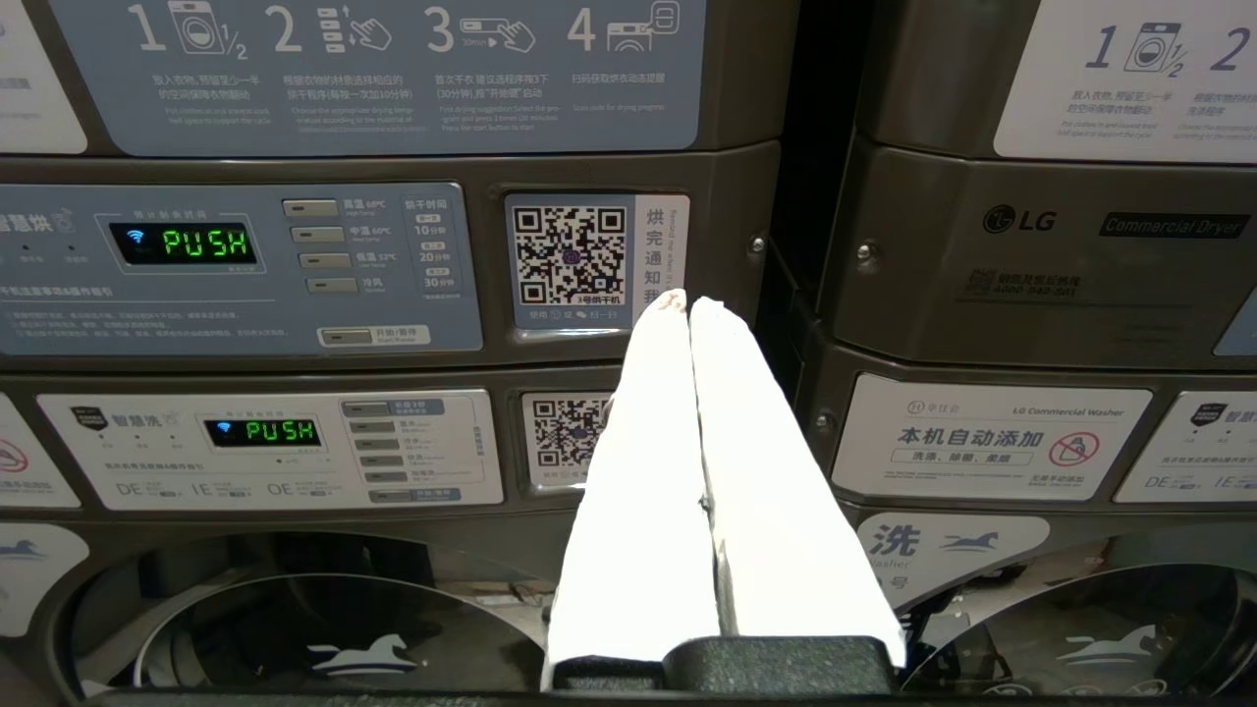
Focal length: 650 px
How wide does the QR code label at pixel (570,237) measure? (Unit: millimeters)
about 61 mm
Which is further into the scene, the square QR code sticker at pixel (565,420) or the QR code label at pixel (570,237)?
the square QR code sticker
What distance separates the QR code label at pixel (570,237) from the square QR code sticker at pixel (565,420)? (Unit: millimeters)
about 133 mm
